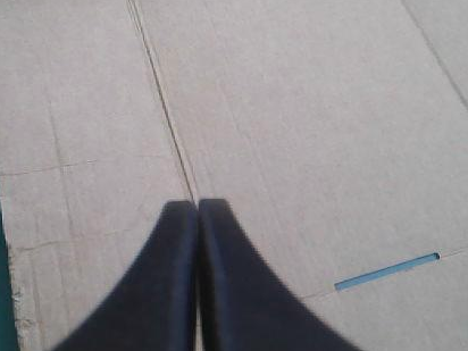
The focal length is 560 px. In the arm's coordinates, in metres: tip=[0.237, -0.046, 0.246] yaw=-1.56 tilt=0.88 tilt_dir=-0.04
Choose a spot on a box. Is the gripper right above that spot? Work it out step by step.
Box: at (289, 75)
Going straight down, the gripper lands at: (181, 336)
Gap right in the picture: about 0.066 m
Gap up in the picture: about 0.139 m
Picture right, in the arm's axes = (cos(yaw), sin(yaw)) = (cos(-1.56), sin(-1.56)) = (0.011, -1.000)
Picture up, in the arm's axes = (-sin(yaw), cos(yaw)) = (1.000, 0.011)
Move = gap right * picture right + gap up * picture up = 0.066 * (0.011, -1.000) + 0.139 * (1.000, 0.011) = (0.140, -0.064) m
Target = tip + move = (0.237, -0.046) + (0.140, -0.064) = (0.377, -0.110) m
Distance to move = sqrt(0.140^2 + (-0.064)^2) = 0.154 m
Lined up (within 0.02 m)? 0.154 >= 0.02, so no
